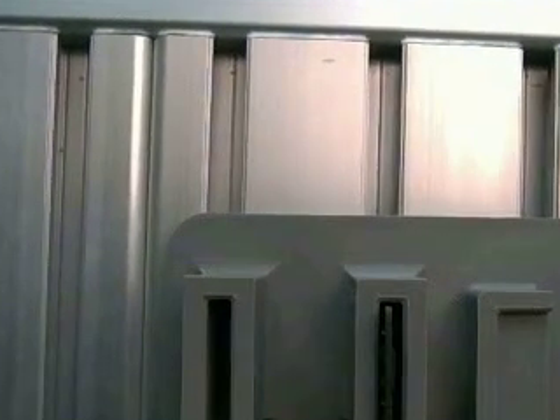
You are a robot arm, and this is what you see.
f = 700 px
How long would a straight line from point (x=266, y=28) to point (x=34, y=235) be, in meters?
I'd say 0.079 m.
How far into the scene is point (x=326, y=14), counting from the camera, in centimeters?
The camera is 18.0 cm from point (x=326, y=14).
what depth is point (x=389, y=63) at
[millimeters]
Estimated at 183 mm.
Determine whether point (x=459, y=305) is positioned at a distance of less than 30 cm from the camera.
yes
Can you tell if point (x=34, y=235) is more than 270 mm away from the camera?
no
